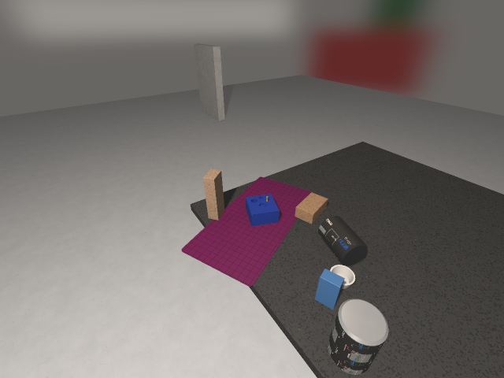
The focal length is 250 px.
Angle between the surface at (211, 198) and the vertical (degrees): 0
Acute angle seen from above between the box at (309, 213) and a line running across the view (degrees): 51
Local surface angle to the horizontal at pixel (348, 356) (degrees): 90
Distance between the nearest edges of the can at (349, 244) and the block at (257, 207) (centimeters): 12
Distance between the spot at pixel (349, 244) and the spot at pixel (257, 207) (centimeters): 27
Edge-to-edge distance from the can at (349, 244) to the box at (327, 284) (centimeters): 8
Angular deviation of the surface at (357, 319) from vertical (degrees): 90
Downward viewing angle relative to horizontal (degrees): 34
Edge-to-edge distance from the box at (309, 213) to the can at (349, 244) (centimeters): 5
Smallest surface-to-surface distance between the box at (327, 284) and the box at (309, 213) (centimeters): 22
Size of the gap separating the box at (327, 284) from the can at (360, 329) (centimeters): 4
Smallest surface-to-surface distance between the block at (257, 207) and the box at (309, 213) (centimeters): 6
